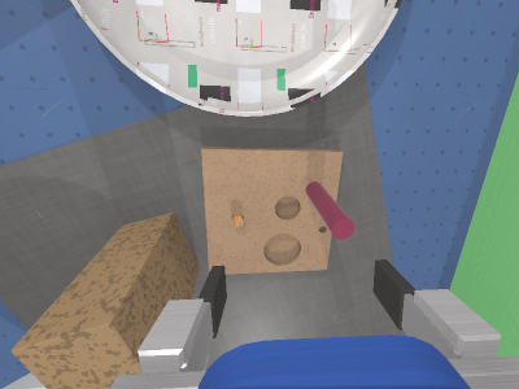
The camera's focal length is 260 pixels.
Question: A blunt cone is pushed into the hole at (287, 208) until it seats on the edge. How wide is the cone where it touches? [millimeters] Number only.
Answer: 22

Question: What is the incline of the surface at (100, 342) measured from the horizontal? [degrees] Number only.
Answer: 0

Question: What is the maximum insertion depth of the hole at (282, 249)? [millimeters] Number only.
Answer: 7

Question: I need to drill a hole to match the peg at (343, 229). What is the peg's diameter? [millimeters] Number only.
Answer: 15

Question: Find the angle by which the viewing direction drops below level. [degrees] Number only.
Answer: 69

